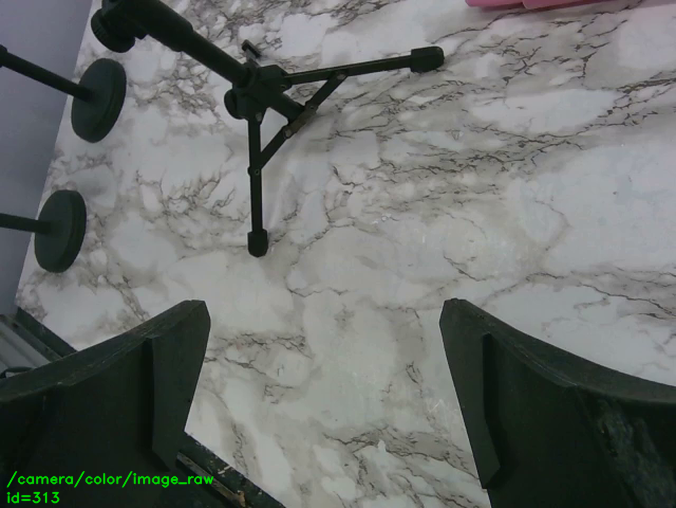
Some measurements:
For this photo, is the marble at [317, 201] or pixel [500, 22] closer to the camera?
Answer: Pretty sure it's pixel [500, 22].
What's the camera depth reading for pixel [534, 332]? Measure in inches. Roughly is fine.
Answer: Roughly 9 inches from the viewpoint.
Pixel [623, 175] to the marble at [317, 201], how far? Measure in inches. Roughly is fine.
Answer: About 8 inches apart.
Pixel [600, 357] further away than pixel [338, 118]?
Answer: No.
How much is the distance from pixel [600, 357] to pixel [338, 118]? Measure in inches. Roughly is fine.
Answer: Roughly 9 inches.
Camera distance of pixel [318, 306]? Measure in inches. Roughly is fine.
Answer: The depth is 12 inches.
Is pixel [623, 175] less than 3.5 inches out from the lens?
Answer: No.
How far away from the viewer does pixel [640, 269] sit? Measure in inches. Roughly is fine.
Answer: Roughly 8 inches.
